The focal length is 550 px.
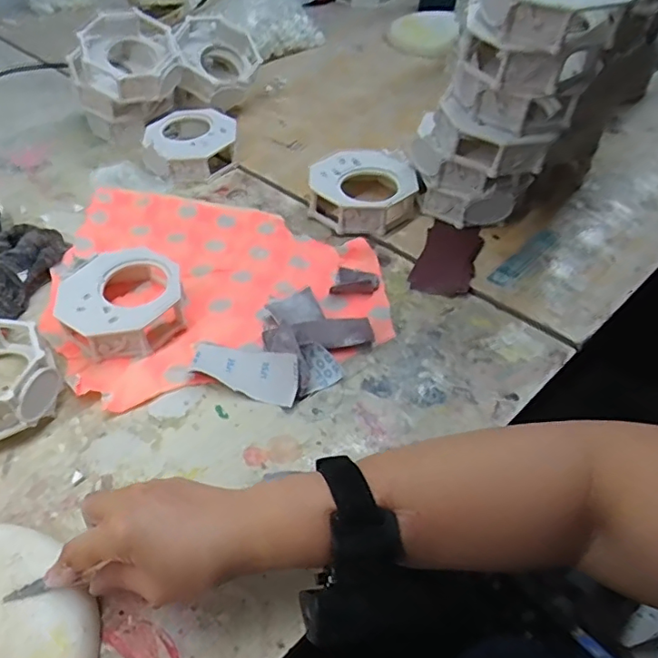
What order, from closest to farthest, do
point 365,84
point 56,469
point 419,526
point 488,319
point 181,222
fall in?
point 419,526 → point 56,469 → point 488,319 → point 181,222 → point 365,84

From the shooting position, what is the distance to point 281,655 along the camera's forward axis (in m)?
0.323

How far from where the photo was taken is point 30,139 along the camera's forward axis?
2.445 ft

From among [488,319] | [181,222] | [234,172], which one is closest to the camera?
[488,319]

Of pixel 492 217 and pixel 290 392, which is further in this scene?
pixel 492 217

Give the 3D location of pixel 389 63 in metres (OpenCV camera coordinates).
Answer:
(0.087, -0.409, 0.948)

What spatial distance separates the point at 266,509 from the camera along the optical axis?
0.979 ft

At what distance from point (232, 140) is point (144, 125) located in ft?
0.434

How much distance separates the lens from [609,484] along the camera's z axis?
290 millimetres

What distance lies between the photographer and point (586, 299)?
574 millimetres

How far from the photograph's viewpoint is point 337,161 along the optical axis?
0.669m

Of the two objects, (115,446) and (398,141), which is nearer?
(115,446)

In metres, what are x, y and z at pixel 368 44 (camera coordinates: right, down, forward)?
(0.056, -0.465, 1.000)

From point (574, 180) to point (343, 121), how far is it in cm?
30.9

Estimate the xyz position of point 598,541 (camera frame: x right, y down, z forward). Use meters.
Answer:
(0.138, 0.112, 0.301)

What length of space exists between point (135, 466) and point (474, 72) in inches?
18.18

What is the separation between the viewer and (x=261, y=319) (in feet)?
1.714

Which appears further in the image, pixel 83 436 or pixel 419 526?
pixel 83 436

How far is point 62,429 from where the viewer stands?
426 mm

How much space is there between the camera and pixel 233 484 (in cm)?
40.5

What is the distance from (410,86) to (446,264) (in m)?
0.405

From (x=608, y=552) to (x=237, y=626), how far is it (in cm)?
21.6

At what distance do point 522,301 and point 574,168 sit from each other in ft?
0.830
